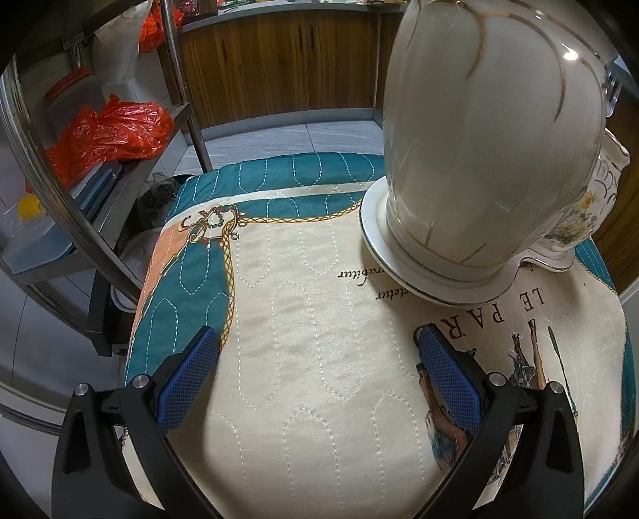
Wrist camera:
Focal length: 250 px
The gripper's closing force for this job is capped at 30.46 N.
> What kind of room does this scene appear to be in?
A kitchen
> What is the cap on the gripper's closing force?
The closing force is capped at 30.46 N.
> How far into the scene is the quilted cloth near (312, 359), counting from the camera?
Around 10.7 cm.
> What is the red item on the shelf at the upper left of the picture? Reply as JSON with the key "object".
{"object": "plastic bag"}
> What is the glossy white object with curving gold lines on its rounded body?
A ceramic vessel
